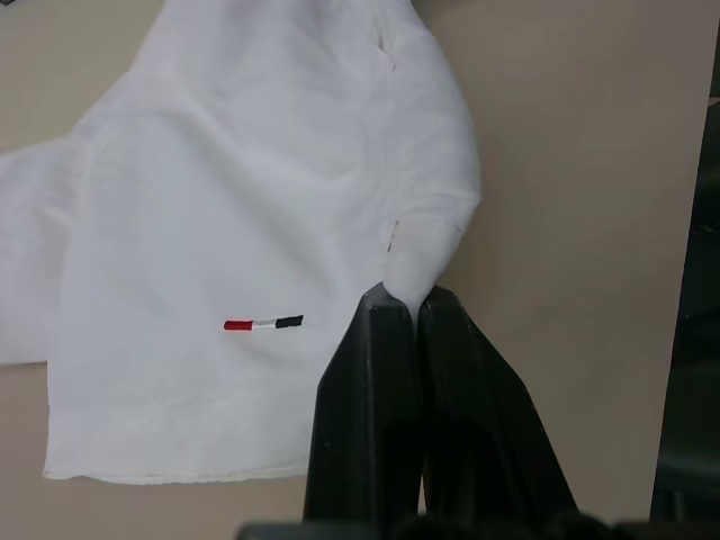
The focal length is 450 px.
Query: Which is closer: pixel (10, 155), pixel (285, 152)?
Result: pixel (285, 152)
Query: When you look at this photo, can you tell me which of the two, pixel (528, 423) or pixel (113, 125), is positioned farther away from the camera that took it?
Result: pixel (113, 125)
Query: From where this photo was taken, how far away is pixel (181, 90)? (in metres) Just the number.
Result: 0.255
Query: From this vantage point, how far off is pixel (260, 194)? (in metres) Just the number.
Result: 0.210
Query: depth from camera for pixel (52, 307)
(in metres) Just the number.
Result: 0.240
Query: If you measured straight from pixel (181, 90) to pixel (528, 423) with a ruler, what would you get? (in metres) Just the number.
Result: 0.264
